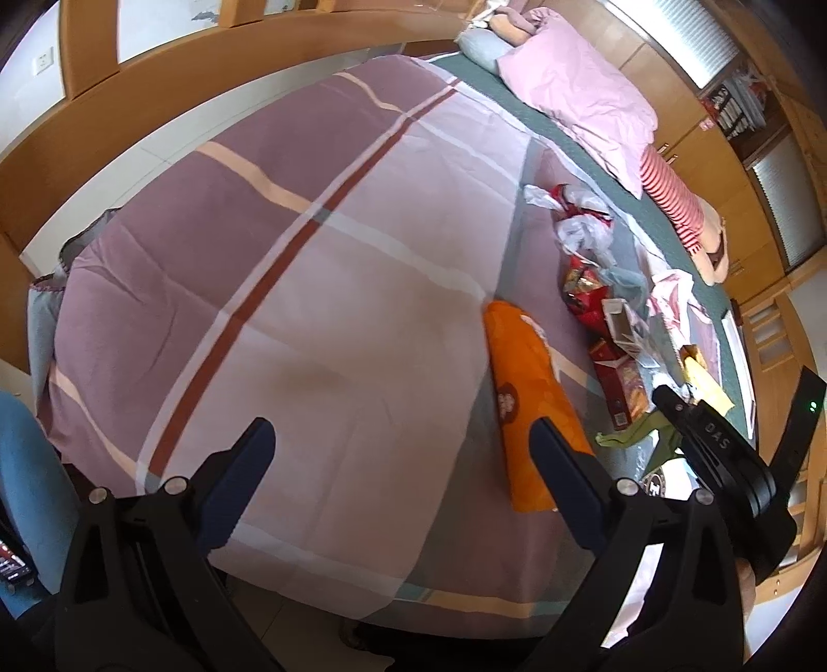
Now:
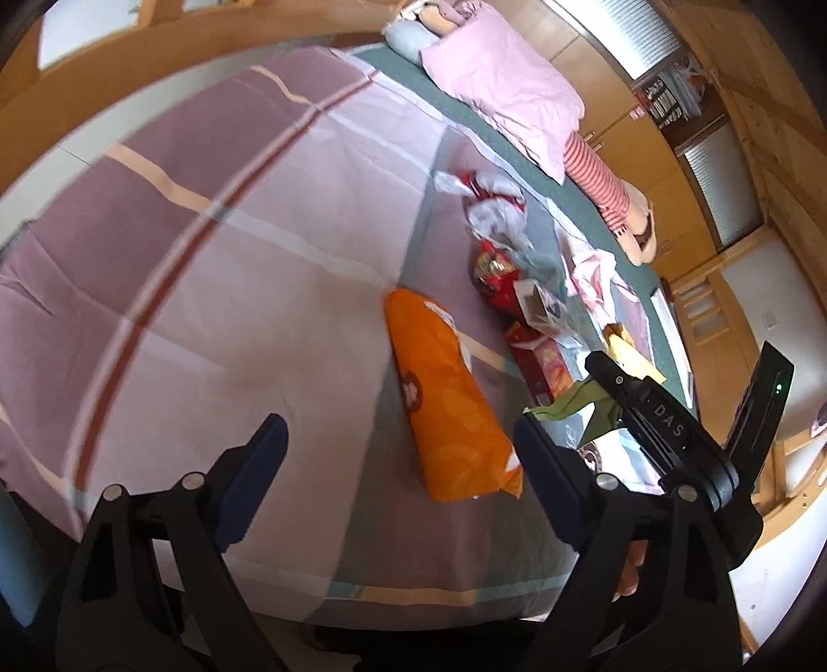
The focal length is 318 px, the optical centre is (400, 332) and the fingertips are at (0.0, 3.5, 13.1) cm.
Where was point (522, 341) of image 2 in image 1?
[605, 359]
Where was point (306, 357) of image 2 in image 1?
[406, 362]
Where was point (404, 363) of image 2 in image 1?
[502, 374]
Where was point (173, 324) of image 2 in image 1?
[273, 320]
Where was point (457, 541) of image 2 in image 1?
[528, 553]
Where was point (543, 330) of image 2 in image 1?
[626, 349]
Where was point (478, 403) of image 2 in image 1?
[569, 418]
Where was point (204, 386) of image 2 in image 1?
[302, 383]
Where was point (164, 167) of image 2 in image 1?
[260, 165]
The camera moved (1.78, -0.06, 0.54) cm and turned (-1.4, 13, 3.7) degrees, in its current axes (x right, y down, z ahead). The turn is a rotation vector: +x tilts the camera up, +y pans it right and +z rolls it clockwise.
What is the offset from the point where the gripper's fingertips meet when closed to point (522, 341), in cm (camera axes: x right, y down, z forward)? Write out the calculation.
In image 1: (605, 359)
Lens distortion: too large to triangulate
Depth by eye: about 29.1 cm
Right of the camera: about 11.8 cm
Down from the camera: about 0.9 cm
From the fingertips = (right, down, depth) - fingertips = (11.8, 0.9, 29.1) - (0.0, 3.5, 13.1) = (11.8, -2.6, 16.0) cm
Between the fingers? no
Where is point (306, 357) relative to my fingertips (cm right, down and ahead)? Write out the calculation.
In image 1: (406, 362)
Lens distortion: too large to triangulate
Depth by eye: about 18.5 cm
Right of the camera: about -5.7 cm
Down from the camera: about 1.5 cm
From the fingertips = (right, down, depth) - fingertips = (-5.7, 1.5, 18.5) - (0.0, 3.5, 13.1) = (-5.7, -2.0, 5.4) cm
Between the fingers? no
